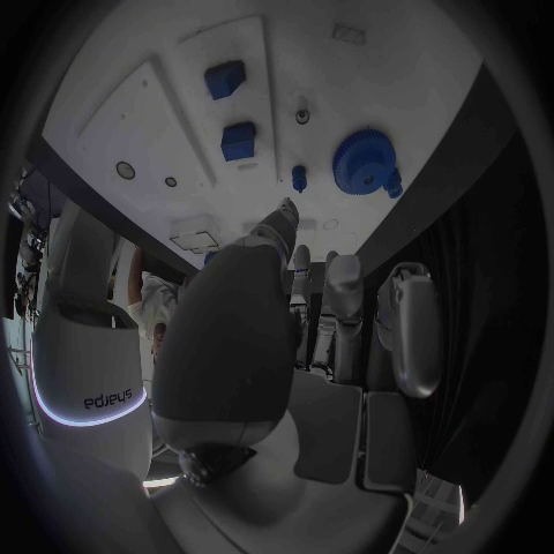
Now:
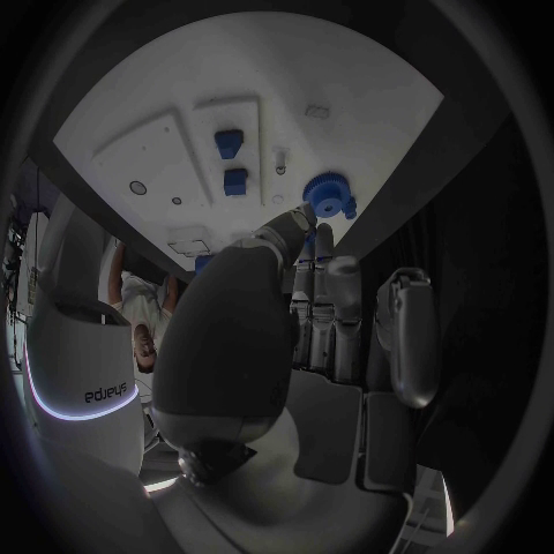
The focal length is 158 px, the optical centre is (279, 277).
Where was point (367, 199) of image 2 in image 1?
[412, 172]
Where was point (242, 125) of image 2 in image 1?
[243, 53]
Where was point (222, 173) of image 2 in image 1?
[220, 132]
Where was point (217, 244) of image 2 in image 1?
[227, 237]
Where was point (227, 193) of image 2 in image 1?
[228, 158]
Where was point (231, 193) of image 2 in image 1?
[234, 159]
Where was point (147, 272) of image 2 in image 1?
[166, 273]
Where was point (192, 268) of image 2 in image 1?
[202, 266]
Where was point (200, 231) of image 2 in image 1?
[204, 220]
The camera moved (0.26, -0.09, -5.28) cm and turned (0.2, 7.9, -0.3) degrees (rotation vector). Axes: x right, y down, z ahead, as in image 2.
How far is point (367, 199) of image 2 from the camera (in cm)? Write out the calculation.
Match in image 1: (412, 172)
Lens distortion: too large to triangulate
Depth ≈ 18.9 cm
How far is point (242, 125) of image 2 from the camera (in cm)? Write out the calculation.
Match in image 1: (243, 53)
Lens distortion: too large to triangulate
Depth ≈ 9.9 cm
